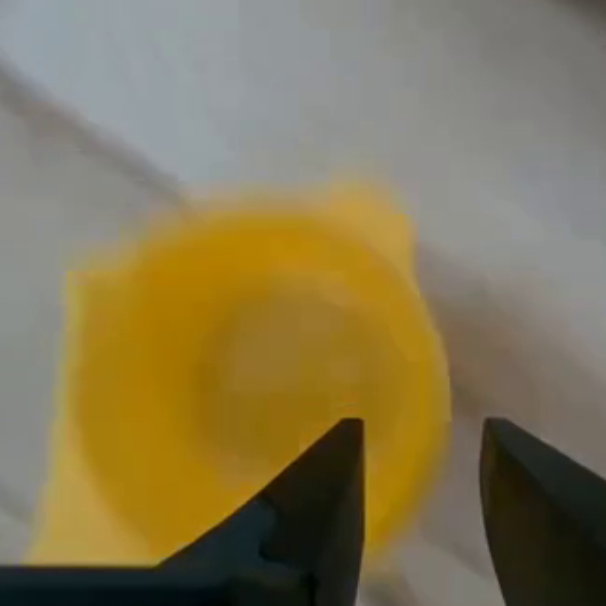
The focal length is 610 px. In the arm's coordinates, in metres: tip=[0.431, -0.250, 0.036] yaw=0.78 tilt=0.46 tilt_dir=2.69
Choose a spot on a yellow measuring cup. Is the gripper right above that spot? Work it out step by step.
Yellow measuring cup: at (253, 335)
Where the gripper would land: (432, 432)
Error right in the picture ≈ -0.037 m
Error up in the picture ≈ 0.021 m
Picture right, in the arm's axes = (cos(yaw), sin(yaw)) = (cos(0.78), sin(0.78)) = (0.711, 0.703)
Picture up, in the arm's axes = (-sin(yaw), cos(yaw)) = (-0.703, 0.711)
Move = error right · picture right + error up · picture up = -0.037 · (0.711, 0.703) + 0.021 · (-0.703, 0.711) = (-0.041, -0.011) m
New position = tip + move = (0.431, -0.250) + (-0.041, -0.011) = (0.390, -0.261) m
Distance to move = √((-0.041)² + (-0.011)²) = 0.042 m
Lined up (within 0.02 m)? 0.042 ≥ 0.02, so no
